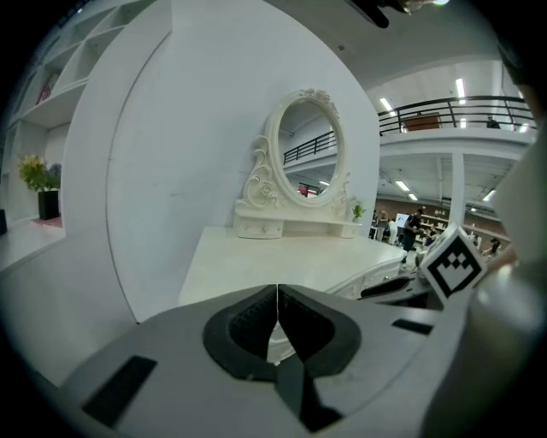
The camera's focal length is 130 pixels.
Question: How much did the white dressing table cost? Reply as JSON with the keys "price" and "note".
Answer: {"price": null, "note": "The photo doesn't show what the dressing table cost, so I can't tell."}

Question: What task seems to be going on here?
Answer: Unclear; an empty gripper is facing a dressing table

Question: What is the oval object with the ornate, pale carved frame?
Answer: A mirror

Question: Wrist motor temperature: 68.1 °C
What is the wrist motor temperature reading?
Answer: 68.1 °C

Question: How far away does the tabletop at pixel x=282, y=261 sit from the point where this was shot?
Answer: 32.7 cm

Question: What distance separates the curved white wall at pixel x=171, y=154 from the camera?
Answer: 42.0 cm

